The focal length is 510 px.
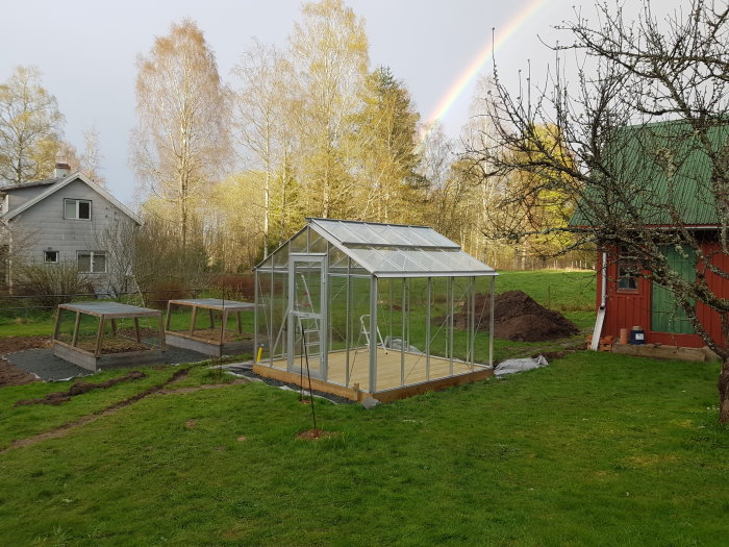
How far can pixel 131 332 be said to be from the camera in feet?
50.2

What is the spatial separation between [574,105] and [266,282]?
742cm

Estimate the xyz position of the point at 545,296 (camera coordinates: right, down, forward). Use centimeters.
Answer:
(812, 103, 2295)

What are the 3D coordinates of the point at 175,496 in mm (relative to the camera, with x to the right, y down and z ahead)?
(-1935, 2282, 5230)

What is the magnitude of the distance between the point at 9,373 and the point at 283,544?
9262mm

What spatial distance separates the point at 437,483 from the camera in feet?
17.9

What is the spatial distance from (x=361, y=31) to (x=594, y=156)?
1984 cm

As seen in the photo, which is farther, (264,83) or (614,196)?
(264,83)

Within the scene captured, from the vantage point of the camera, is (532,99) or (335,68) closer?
(532,99)

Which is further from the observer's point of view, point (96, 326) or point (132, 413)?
point (96, 326)

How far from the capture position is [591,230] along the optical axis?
5418 mm

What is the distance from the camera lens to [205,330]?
1484 cm

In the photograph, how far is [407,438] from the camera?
6.92 m

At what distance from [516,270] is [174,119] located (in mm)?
24372

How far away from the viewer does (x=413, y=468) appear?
232 inches

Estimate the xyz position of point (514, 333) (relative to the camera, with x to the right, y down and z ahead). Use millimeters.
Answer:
(4658, 1870, 15812)

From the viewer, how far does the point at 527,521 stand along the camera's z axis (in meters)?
4.60

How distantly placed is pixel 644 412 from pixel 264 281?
7.58 m

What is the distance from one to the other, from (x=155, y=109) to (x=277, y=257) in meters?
17.1

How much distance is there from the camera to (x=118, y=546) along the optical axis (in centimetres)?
432

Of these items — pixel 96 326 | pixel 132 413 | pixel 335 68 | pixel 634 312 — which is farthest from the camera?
pixel 335 68

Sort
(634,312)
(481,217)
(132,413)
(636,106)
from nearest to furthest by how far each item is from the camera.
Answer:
(636,106), (132,413), (634,312), (481,217)

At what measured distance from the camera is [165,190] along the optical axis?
25.1 metres
